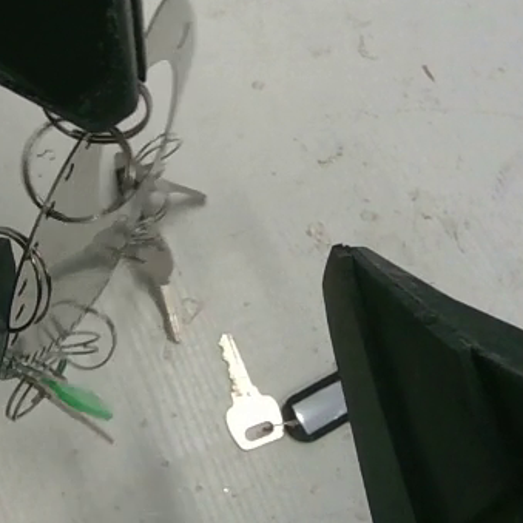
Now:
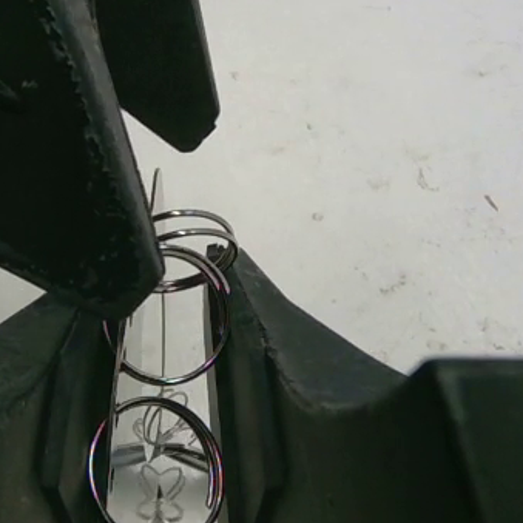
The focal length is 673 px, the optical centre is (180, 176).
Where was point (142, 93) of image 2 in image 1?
moved
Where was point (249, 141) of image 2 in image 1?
[187, 2]
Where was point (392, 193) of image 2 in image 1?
[333, 61]
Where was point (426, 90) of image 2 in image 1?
out of view
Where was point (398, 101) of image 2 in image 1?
out of view
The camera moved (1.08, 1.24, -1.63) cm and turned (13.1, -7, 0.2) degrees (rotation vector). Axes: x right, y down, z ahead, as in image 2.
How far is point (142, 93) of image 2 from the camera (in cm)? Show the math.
In image 1: it moved, so can't triangulate
Depth ≈ 15.5 cm
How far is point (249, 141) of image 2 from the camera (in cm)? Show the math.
In image 1: (187, 2)
Lens distortion: small
With the camera's turn undone = (187, 2) rotated by (-13.1, 7, -0.2) degrees = (268, 159)
Disparity in x = 268 − 249 = 19 px
Pixels from centre = 268 − 180 = 88 px
Depth = (focal length × move right − pixels from centre × move ahead) ÷ disparity = (673 × 1.08 − 88 × (-1.63)) ÷ 19 = (726.84 − (-143.44)) ÷ 19 = 870.28 ÷ 19 = 45.8 cm
